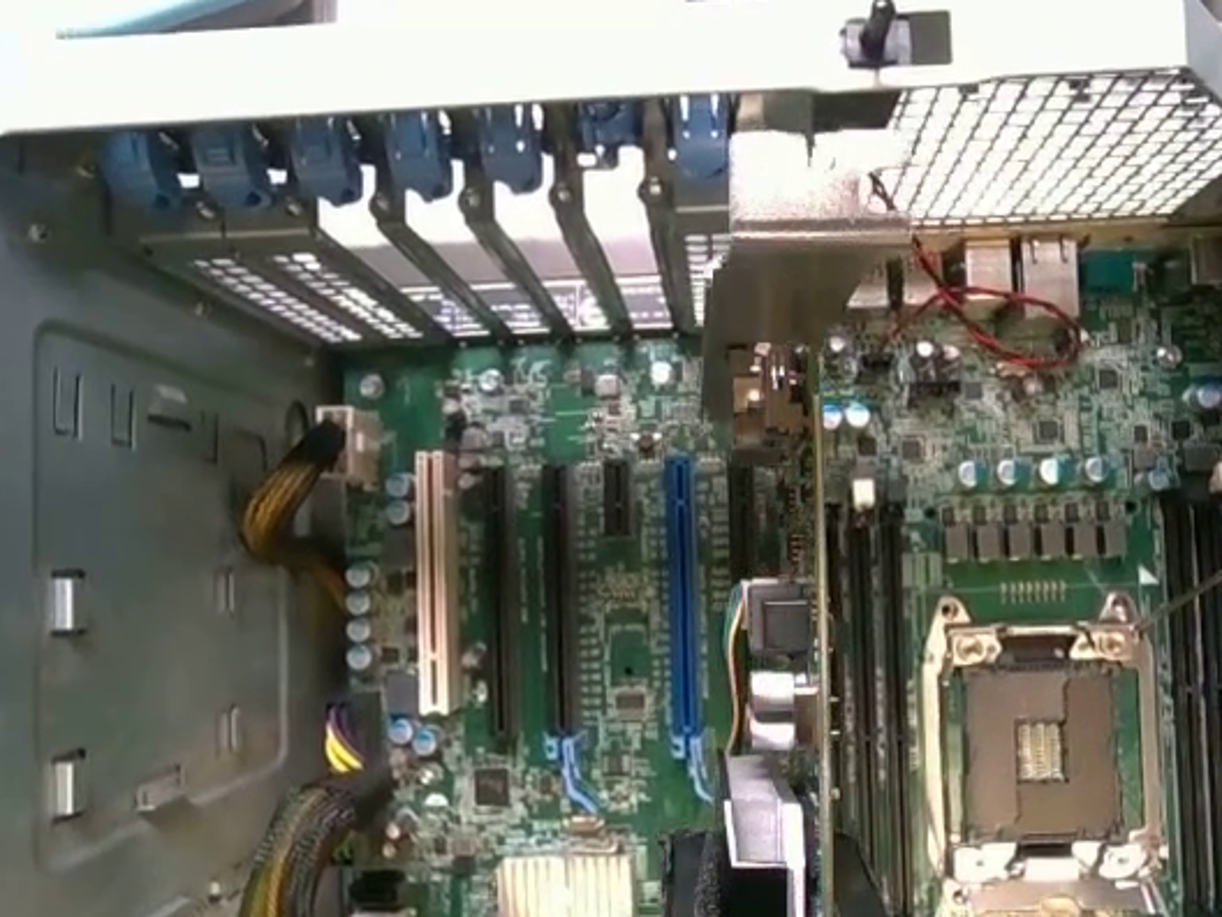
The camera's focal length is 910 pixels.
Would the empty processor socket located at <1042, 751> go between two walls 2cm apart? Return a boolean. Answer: False
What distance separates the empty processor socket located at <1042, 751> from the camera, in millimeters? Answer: Estimated at 299mm.
